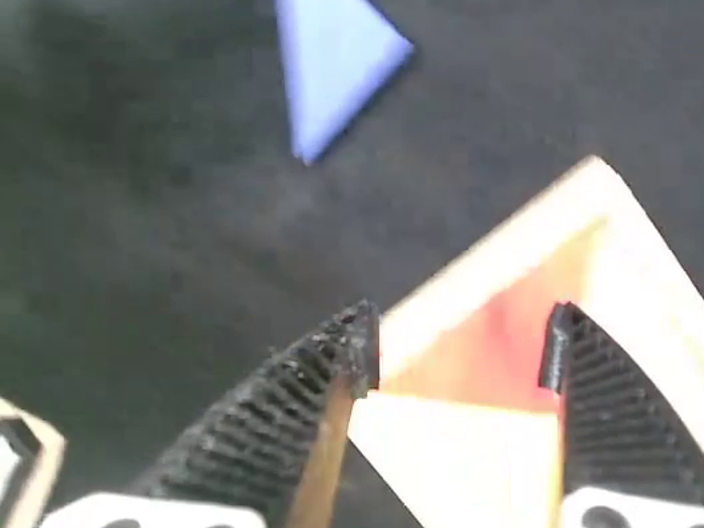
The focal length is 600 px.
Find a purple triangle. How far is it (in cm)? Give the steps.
Location: (326, 43)
Opposite edges: (281, 48), (400, 34)
Span in the image = √((400 - 281)² + (48 - 34)²) = 120 px
Physical span ≈ 3.7 cm
Depth = focal length · physical span / span in the image = 600 · 3.7 / 120 = 18.5 cm
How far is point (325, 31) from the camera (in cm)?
18.6
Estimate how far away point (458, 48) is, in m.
0.19
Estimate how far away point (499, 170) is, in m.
0.20
